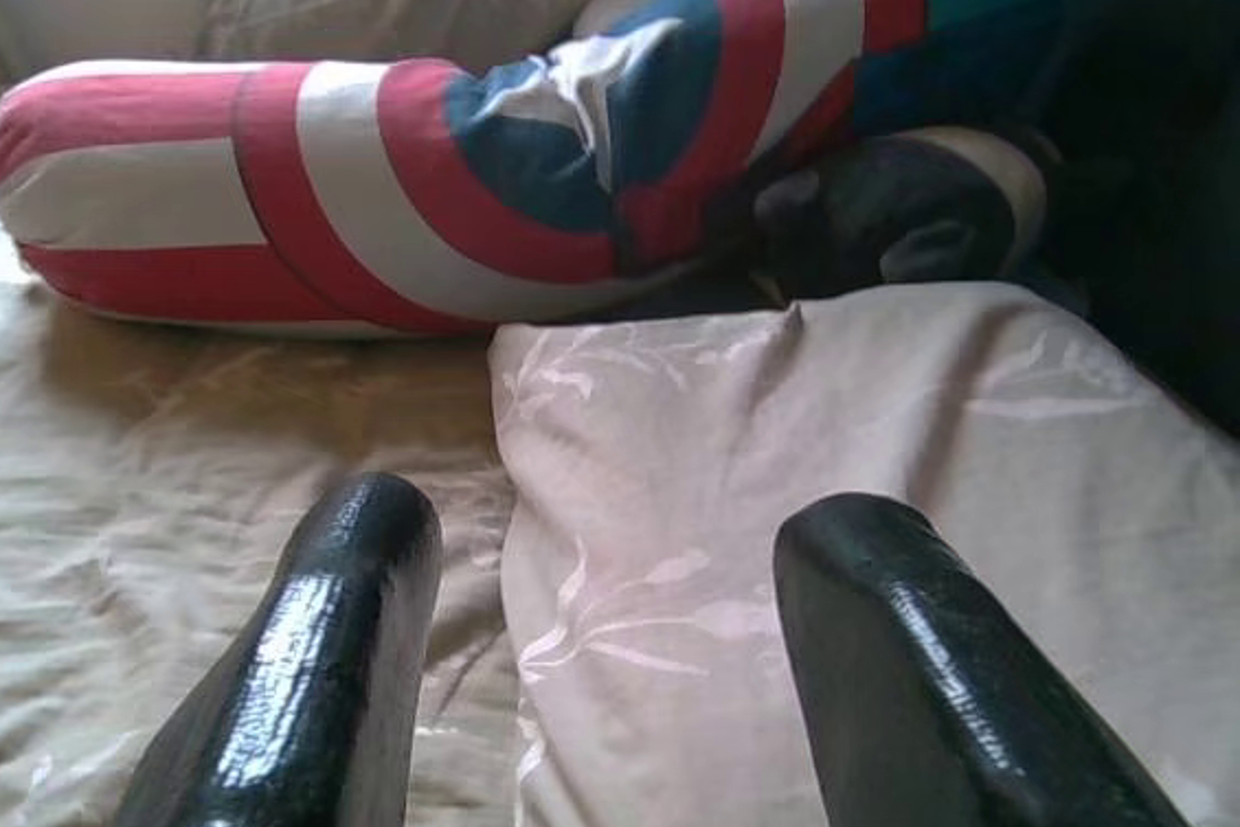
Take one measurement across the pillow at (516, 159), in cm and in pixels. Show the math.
Real span ≈ 80.4 cm
Edge pixels: (17, 240), (1036, 75)
Span in pixels = √((1036 - 17)² + (240 - 75)²) = 1032 px
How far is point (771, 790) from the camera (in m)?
0.300
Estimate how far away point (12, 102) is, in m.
0.675
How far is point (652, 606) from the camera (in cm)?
37.9
